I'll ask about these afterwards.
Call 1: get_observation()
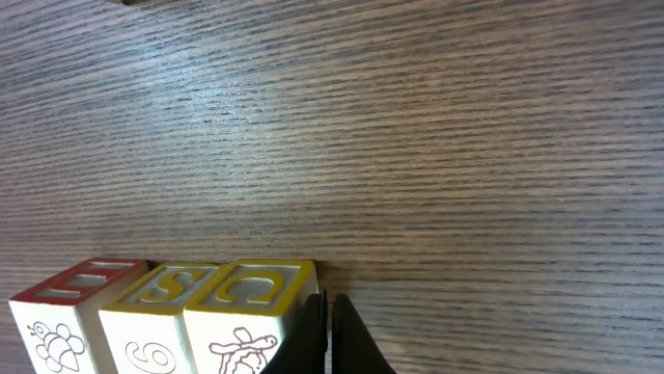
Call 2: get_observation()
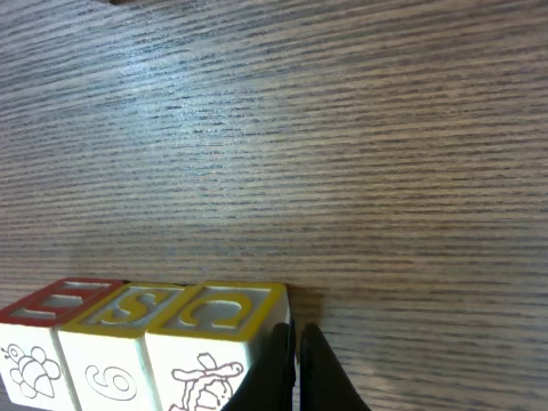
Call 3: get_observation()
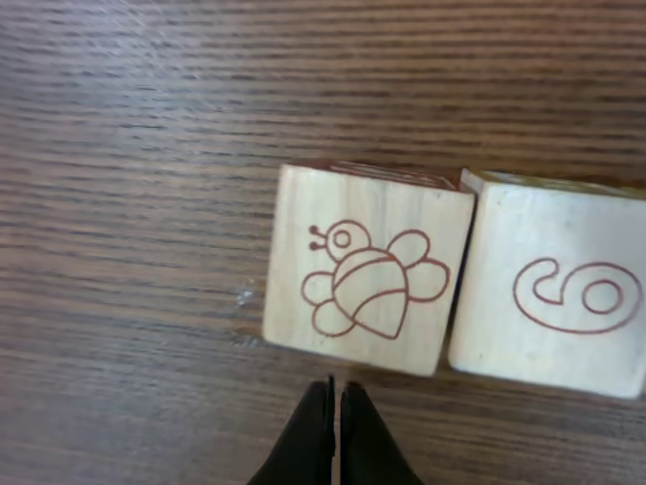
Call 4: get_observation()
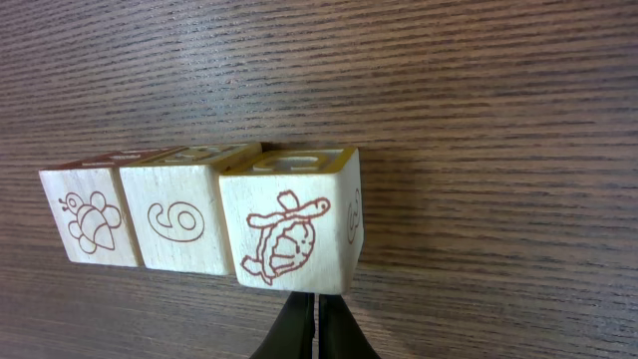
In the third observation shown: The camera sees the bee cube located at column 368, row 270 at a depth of 68 millimetres.
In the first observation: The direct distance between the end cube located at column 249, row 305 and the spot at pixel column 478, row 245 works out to 65 millimetres.
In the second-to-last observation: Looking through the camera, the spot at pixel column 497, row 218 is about 63 millimetres away.
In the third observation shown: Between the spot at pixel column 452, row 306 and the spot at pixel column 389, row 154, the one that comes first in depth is the spot at pixel column 452, row 306.
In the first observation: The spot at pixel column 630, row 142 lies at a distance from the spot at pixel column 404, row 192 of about 54 millimetres.
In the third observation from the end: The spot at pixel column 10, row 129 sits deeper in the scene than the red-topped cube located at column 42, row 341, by 24 millimetres.
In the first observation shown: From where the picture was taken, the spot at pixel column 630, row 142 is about 79 millimetres away.
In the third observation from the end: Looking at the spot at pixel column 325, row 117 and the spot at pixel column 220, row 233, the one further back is the spot at pixel column 220, row 233.
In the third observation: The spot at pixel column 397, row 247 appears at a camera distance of 66 millimetres.
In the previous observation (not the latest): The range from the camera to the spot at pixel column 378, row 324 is 70 millimetres.
